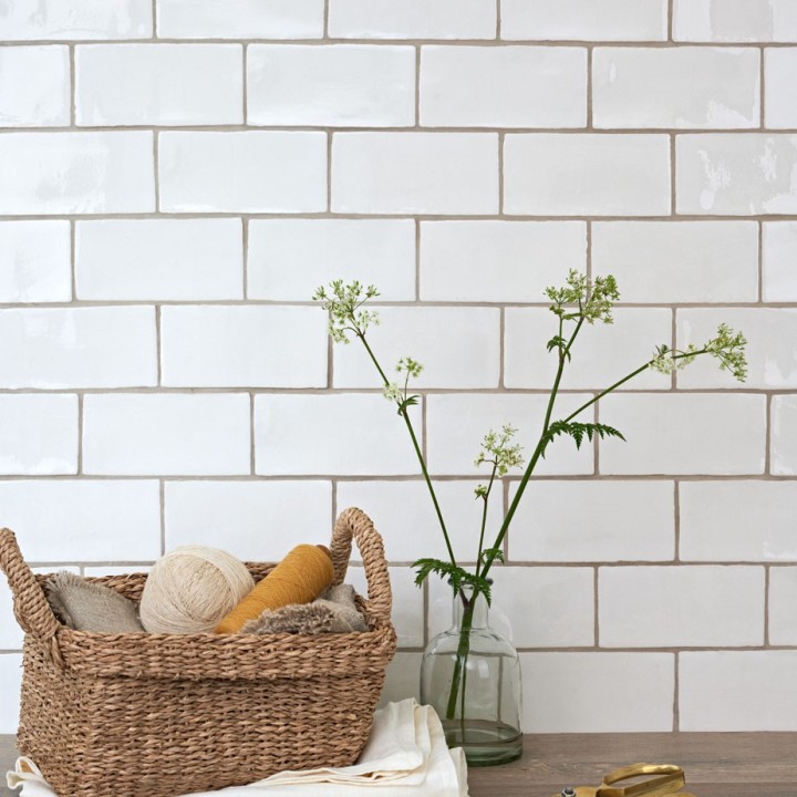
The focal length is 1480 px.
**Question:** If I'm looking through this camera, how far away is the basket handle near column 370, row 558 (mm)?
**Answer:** I'd estimate 1174 millimeters.

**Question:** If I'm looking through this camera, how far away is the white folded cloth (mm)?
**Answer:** I'd estimate 1119 millimeters.

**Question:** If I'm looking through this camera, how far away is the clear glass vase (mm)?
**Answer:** I'd estimate 1249 millimeters.

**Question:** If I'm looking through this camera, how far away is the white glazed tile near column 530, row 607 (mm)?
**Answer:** I'd estimate 1370 millimeters.

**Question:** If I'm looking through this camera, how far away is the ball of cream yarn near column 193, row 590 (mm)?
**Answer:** I'd estimate 1182 millimeters.

